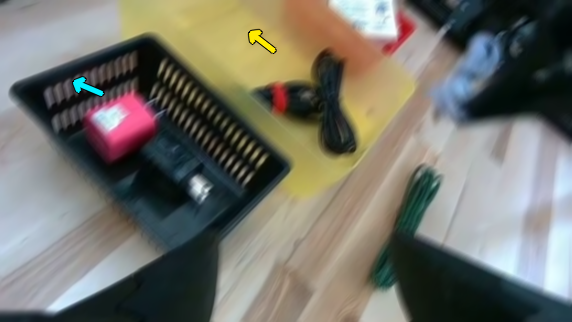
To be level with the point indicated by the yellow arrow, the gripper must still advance 35.2 cm.
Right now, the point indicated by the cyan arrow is 22.0 cm from the gripper tips.
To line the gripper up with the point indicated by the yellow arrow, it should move 4.0 cm left and 8.0 cm up.
